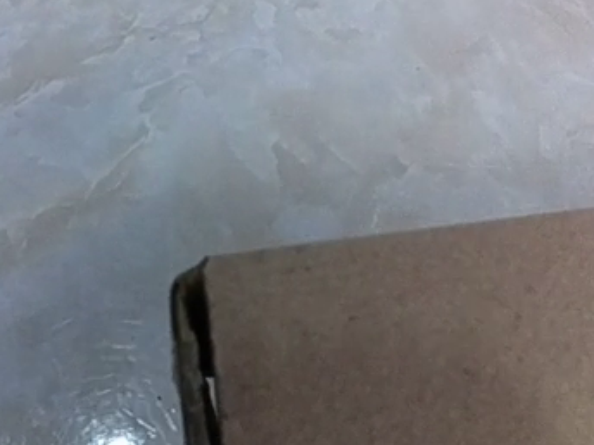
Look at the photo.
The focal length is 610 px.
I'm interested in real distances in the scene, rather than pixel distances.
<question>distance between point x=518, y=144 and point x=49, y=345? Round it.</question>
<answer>The 3D distance between point x=518, y=144 and point x=49, y=345 comes to 15 cm.</answer>
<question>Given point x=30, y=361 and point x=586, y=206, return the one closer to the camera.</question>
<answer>Of point x=30, y=361 and point x=586, y=206, the camera is closer to point x=30, y=361.</answer>
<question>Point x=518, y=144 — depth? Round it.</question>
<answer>The scene depth at point x=518, y=144 is 19 cm.</answer>
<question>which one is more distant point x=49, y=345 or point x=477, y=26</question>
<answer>Between point x=49, y=345 and point x=477, y=26, the one lying at greater depth is point x=477, y=26.</answer>
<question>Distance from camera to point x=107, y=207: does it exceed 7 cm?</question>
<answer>yep</answer>
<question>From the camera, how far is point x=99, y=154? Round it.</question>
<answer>The camera sees point x=99, y=154 at a depth of 17 cm.</answer>
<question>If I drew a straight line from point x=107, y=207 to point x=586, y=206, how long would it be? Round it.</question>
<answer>The vector from point x=107, y=207 to point x=586, y=206 has a length of 15 cm.</answer>
